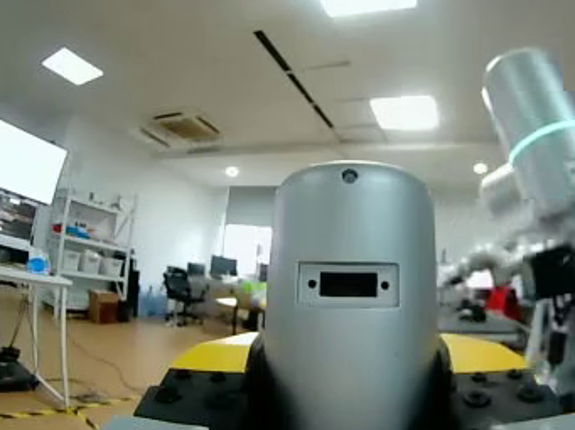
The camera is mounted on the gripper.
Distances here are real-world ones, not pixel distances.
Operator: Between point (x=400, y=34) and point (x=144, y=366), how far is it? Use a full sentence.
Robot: The vector from point (x=144, y=366) to point (x=400, y=34) has a length of 336.0 centimetres.
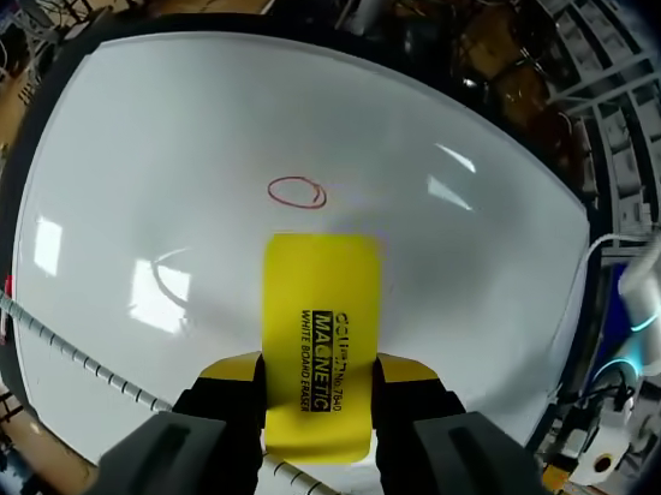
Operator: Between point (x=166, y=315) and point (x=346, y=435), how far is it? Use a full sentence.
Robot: The vector from point (x=346, y=435) to point (x=166, y=315) has a length of 17.1 centimetres.
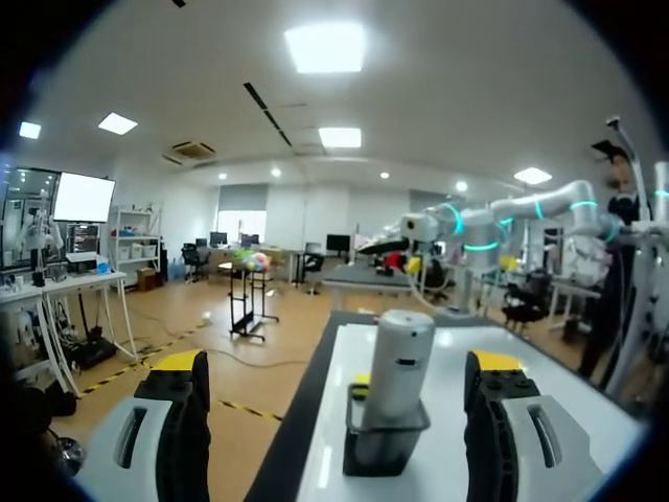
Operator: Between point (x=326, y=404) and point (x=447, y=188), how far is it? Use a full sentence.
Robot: The vector from point (x=447, y=188) to point (x=326, y=404) has a length of 518.8 centimetres.
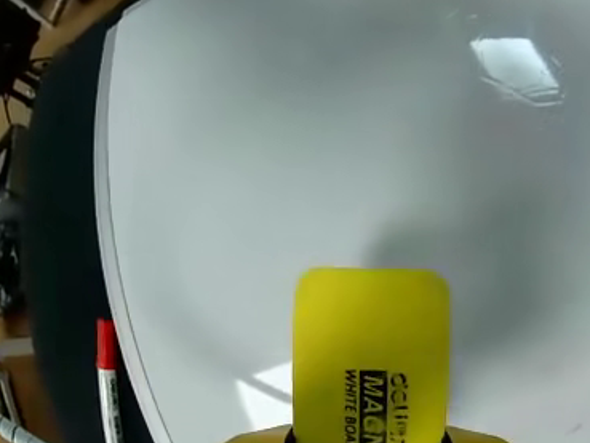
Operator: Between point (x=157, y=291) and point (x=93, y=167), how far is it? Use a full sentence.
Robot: The vector from point (x=93, y=167) to point (x=157, y=291) has a length of 14.1 centimetres.
